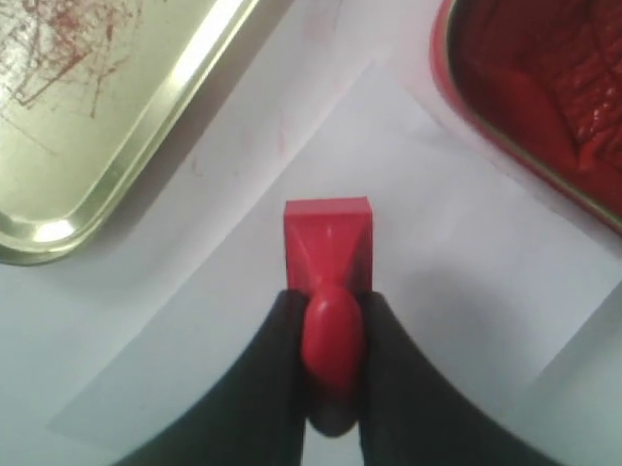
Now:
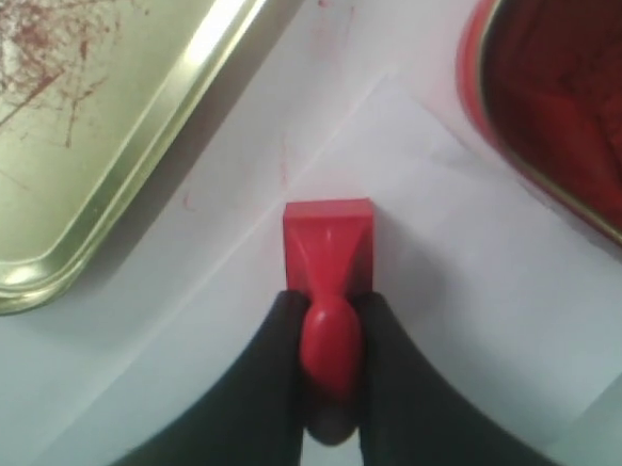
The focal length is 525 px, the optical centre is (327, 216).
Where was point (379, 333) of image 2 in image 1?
on the gripper
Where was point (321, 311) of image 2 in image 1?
moved
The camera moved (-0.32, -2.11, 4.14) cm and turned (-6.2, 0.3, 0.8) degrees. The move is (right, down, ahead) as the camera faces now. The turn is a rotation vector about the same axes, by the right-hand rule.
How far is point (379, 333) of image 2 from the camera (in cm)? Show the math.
Match in image 1: it moves with the camera, so can't triangulate
Depth by eye ≈ 10.0 cm
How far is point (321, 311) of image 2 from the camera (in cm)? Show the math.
Match in image 1: it moved, so can't triangulate
Depth by eye ≈ 10.0 cm
